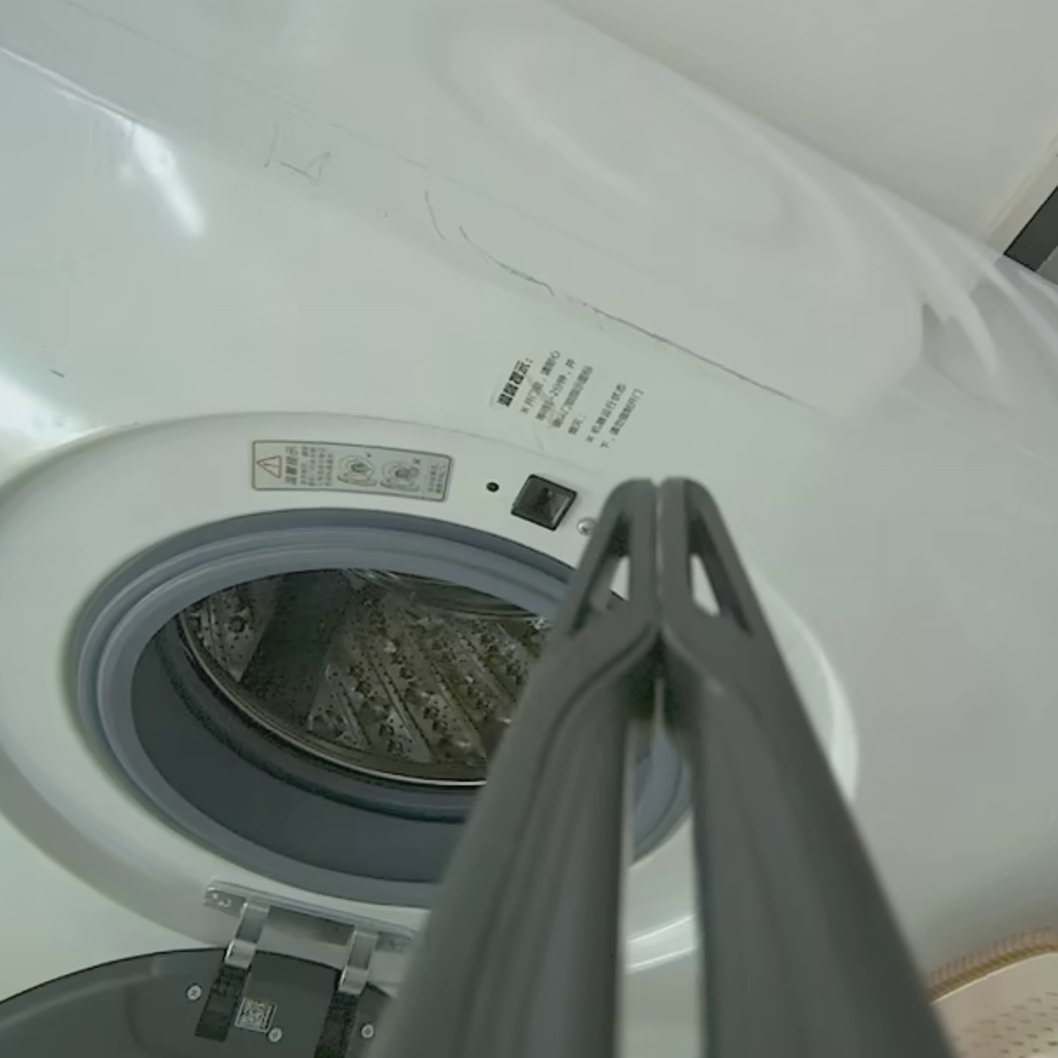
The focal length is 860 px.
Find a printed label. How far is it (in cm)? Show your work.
Pixel: (563, 393)
Edge pixels: (510, 370), (630, 421)
Apparent size = √((630 − 510)² + (421 − 370)²) = 130 px
Physical size ≈ 4.8 cm
Distance = focal length × physical size / apparent size = 860 × 4.8 / 130 = 31.8 cm
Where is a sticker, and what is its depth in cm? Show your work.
Pixel: (294, 468)
Edge pixels: (253, 463), (449, 475)
Apparent size = √((449 − 253)² + (475 − 463)²) = 196 px
Physical size ≈ 8.1 cm
Distance = focal length × physical size / apparent size = 860 × 8.1 / 196 = 35.5 cm
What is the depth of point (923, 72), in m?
0.824
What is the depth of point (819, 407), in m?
0.325
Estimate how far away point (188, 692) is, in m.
0.533
